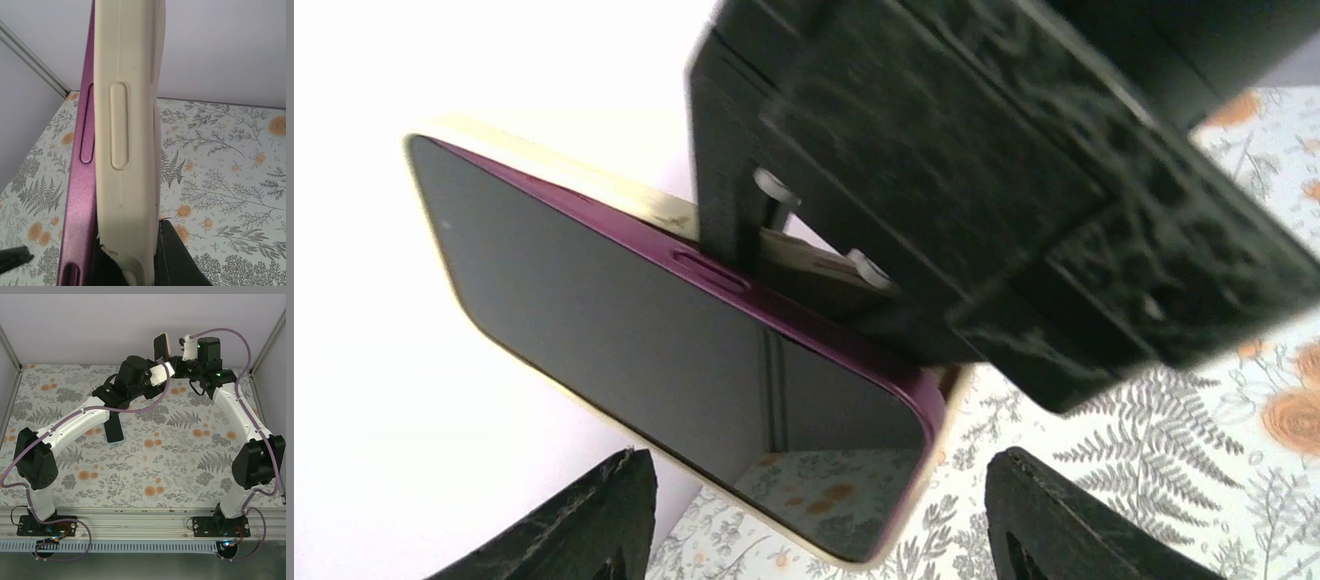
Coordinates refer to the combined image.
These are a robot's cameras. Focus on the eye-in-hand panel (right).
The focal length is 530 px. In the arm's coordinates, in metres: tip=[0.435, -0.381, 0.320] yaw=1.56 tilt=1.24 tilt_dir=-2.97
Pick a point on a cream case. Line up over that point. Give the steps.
Cream case: pixel (555, 165)
Going straight down, the gripper lands at: (856, 505)
Offset right in the image ≈ -0.036 m
Offset up in the image ≈ 0.058 m
Image right, in the arm's axes = (cos(yaw), sin(yaw)) = (cos(1.56), sin(1.56)) = (0.011, 1.000)
Image up, in the arm's axes = (-sin(yaw), cos(yaw)) = (-1.000, 0.011)
Move = offset right × image right + offset up × image up = -0.036 × (0.011, 1.000) + 0.058 × (-1.000, 0.011) = (-0.058, -0.035) m
Goal = tip + move = (0.435, -0.381) + (-0.058, -0.035) = (0.377, -0.416) m
Length of the move = √((-0.058)² + (-0.035)²) = 0.068 m
Lined up before moving (within 0.02 m)? 0.068 ≥ 0.02, so no
